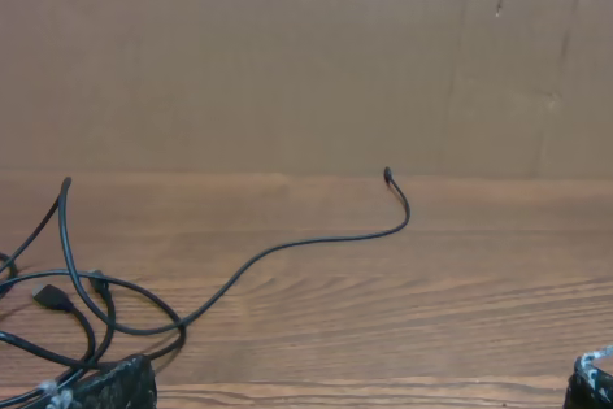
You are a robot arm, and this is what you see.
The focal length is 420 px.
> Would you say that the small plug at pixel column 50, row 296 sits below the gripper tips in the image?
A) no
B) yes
A)
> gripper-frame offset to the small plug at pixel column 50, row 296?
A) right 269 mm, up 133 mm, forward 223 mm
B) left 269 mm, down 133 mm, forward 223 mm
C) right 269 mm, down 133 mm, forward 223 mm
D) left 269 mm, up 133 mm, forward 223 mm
B)
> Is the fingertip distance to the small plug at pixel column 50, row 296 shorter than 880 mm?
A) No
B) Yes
B)
